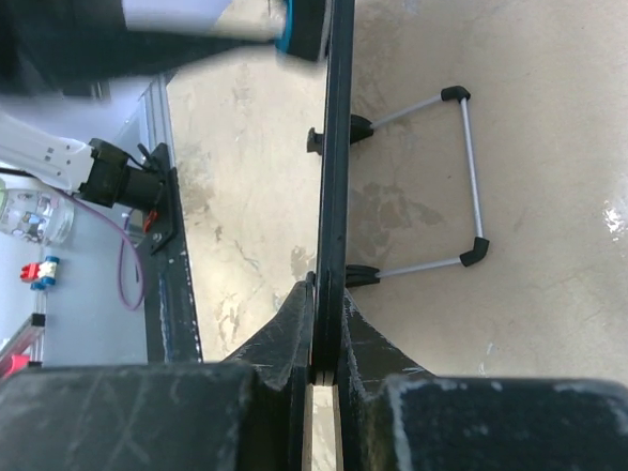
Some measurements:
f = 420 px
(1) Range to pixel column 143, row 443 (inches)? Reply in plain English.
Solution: I'd estimate 1.2 inches.
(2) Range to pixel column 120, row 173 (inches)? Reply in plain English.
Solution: I'd estimate 24.2 inches.
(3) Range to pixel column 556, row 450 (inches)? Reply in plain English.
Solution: I'd estimate 1.2 inches.
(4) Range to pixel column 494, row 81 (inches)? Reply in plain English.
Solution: I'd estimate 13.4 inches.
